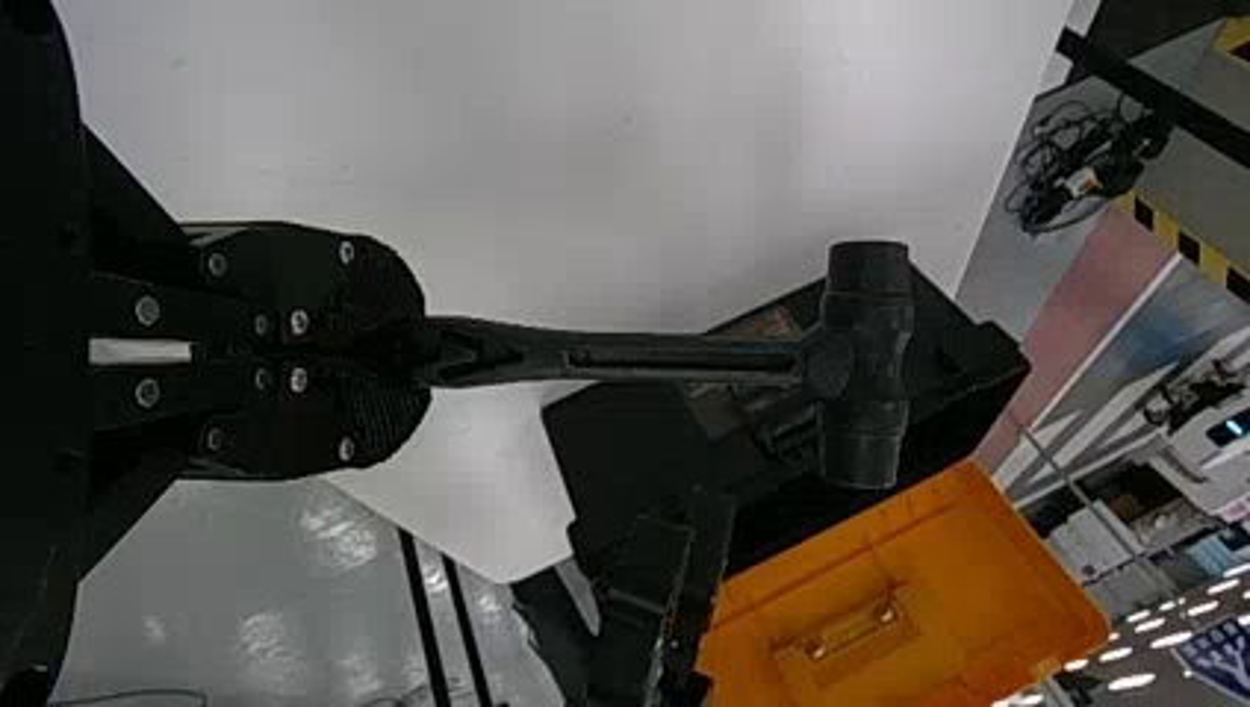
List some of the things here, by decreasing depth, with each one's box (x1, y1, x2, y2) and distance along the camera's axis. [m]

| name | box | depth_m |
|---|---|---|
| black cable bundle | [1005, 97, 1141, 236] | 1.949 |
| orange plastic toolbox | [699, 462, 1108, 707] | 0.569 |

